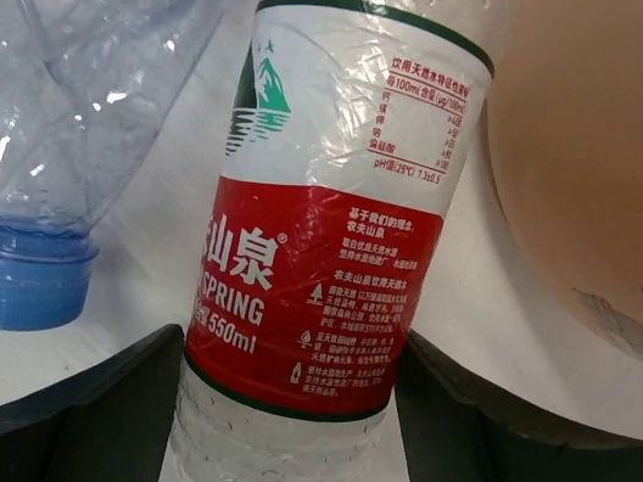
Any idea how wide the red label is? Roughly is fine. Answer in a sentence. The real-world width of the red label is close to 5 cm.
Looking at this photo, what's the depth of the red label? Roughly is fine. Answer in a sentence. The red label is at a depth of 10 cm.
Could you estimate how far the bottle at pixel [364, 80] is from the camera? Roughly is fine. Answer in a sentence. The bottle at pixel [364, 80] lies at roughly 9 cm from the camera.
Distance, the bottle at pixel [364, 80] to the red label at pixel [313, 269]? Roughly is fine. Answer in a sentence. From the bottle at pixel [364, 80] to the red label at pixel [313, 269] it is 4 cm.
